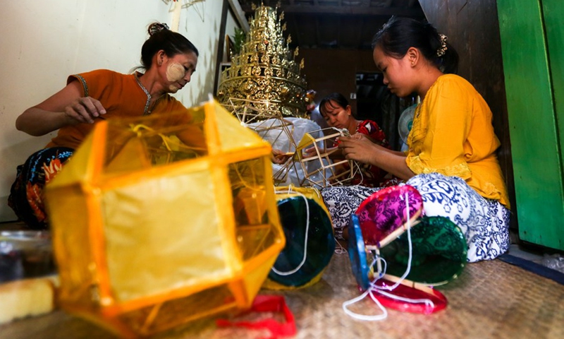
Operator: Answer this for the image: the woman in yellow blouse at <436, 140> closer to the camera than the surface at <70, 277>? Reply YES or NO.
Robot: NO
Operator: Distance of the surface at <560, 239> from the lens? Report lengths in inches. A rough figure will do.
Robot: 38 inches
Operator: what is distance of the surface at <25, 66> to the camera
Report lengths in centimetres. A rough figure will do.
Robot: 119 centimetres
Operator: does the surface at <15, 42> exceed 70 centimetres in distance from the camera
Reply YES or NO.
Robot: YES
